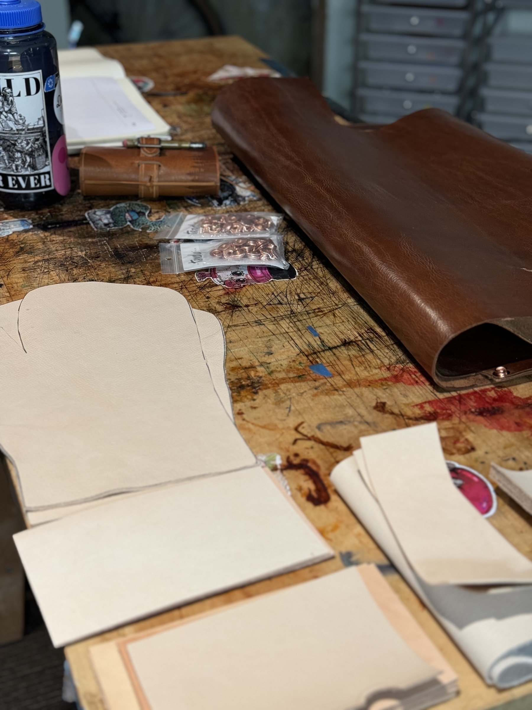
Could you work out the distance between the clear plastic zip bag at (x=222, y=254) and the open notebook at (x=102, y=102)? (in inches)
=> 17.5 inches
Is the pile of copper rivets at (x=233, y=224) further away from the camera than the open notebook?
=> no
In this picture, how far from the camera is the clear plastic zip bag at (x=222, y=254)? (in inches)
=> 42.8 inches
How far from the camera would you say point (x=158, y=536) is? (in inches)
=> 31.9 inches
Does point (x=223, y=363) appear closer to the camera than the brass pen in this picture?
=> yes
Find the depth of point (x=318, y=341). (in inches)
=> 39.1 inches
